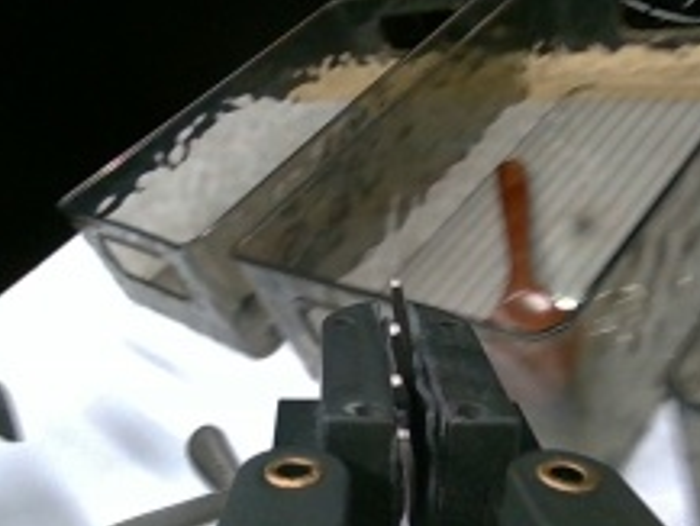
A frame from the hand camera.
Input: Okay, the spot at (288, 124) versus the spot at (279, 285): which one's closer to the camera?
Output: the spot at (279, 285)
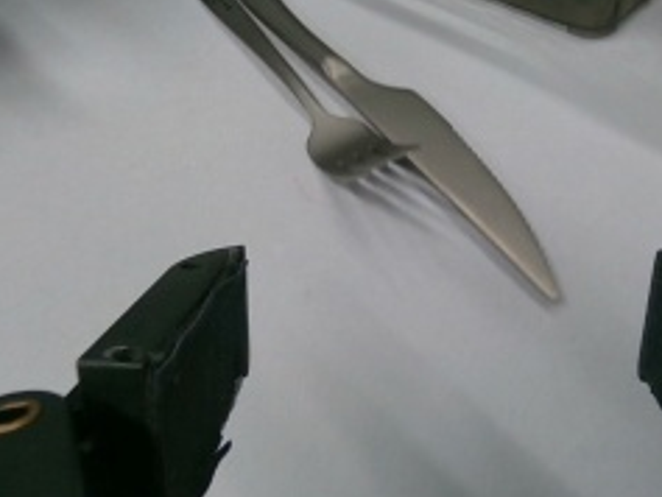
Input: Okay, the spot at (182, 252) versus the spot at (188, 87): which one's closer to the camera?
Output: the spot at (182, 252)
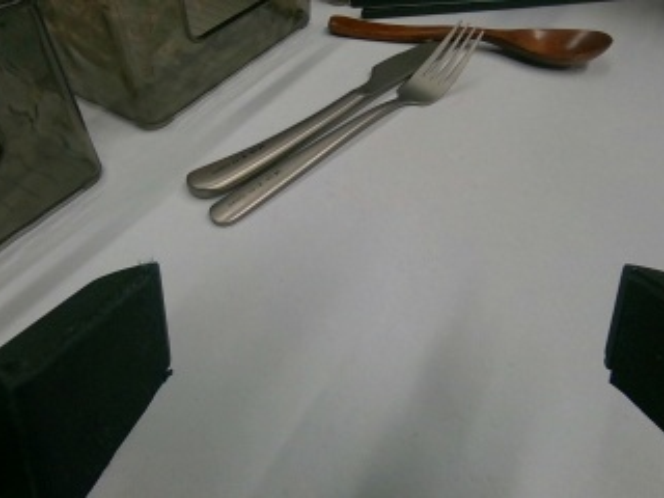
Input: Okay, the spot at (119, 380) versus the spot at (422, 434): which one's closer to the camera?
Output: the spot at (119, 380)
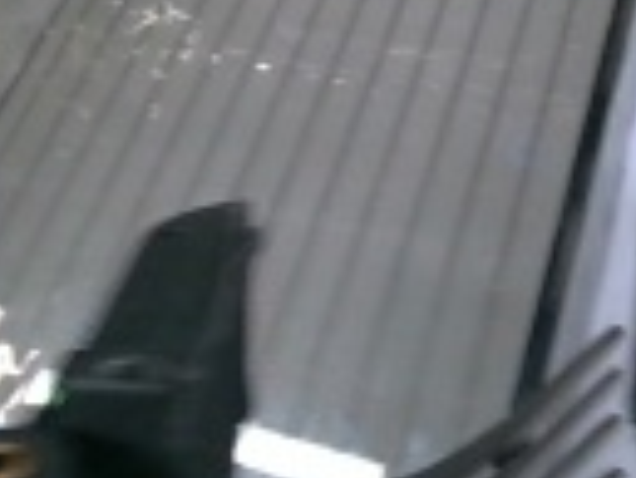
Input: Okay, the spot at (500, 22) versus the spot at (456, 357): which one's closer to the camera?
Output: the spot at (456, 357)
